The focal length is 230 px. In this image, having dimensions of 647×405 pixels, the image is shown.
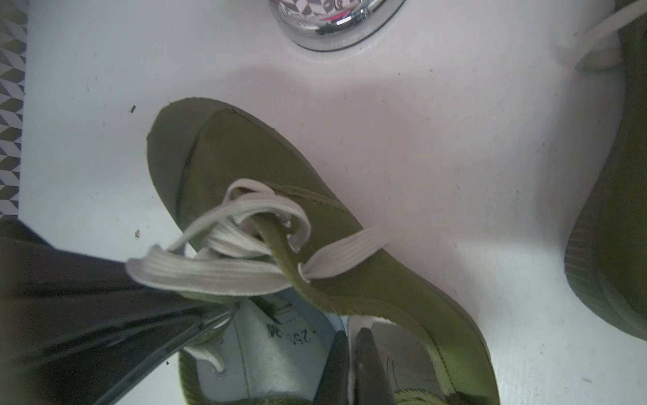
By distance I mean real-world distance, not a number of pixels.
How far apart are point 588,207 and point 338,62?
7.61 inches

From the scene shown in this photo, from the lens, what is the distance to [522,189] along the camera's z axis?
0.493 feet

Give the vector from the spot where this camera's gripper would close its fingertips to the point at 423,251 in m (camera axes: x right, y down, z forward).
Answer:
(0.063, -0.021, 0.076)

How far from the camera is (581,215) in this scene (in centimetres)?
13.1

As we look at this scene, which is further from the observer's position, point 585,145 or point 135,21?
point 135,21

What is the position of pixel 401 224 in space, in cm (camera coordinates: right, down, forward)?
(5.3, 1.2, 17.6)

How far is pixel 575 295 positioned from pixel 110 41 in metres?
0.554

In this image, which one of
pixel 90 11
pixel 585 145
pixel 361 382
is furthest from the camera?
pixel 90 11

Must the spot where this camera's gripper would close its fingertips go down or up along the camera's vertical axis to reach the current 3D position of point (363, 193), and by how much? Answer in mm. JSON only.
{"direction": "up", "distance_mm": 62}

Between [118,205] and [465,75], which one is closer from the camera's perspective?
[465,75]

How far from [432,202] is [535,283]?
79 mm

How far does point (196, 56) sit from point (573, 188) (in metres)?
0.354

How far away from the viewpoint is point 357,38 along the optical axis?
0.189 metres

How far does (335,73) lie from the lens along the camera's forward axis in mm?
197

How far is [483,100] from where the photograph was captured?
159 mm

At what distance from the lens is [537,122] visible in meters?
0.148

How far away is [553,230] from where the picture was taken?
144mm

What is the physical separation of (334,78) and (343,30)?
3.3 cm

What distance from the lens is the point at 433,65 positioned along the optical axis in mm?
170

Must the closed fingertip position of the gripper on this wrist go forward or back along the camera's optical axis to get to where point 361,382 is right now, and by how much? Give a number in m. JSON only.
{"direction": "back", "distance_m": 0.029}

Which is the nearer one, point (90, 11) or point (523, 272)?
point (523, 272)

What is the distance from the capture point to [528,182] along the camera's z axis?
0.149 meters

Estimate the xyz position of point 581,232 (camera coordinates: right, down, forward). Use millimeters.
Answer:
(138, 12, 125)

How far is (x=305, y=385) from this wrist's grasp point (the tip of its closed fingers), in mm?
57

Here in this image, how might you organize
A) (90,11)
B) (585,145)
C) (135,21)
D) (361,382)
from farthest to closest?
(90,11) → (135,21) → (585,145) → (361,382)

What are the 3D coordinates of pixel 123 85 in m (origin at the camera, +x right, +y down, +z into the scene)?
(-0.278, -0.152, 0.299)

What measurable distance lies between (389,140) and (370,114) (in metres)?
0.026
